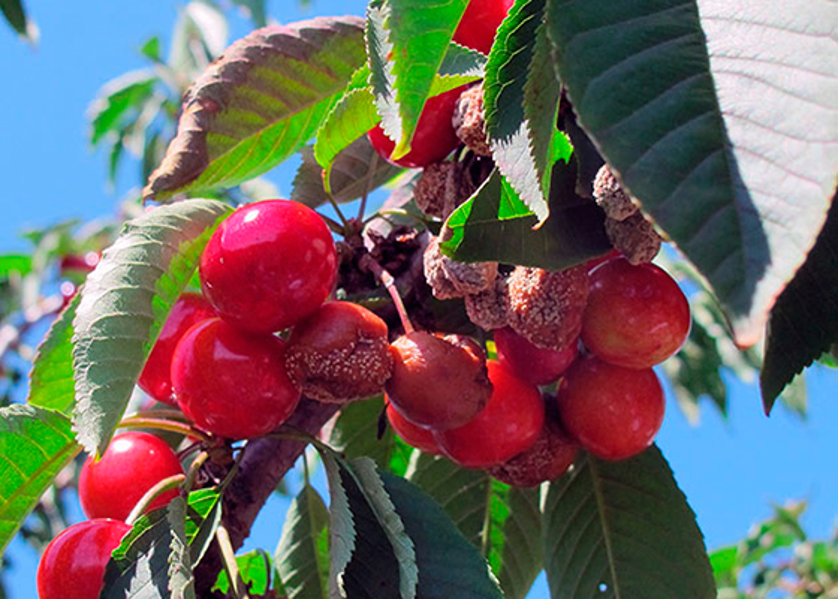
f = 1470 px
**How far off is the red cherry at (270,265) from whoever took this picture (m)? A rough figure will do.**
0.26

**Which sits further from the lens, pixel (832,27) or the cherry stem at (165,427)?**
cherry stem at (165,427)

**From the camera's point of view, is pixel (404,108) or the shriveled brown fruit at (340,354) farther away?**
shriveled brown fruit at (340,354)

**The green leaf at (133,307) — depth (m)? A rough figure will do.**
0.25

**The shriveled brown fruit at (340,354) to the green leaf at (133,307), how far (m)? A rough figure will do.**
0.04

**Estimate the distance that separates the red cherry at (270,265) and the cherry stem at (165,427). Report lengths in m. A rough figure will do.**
0.05

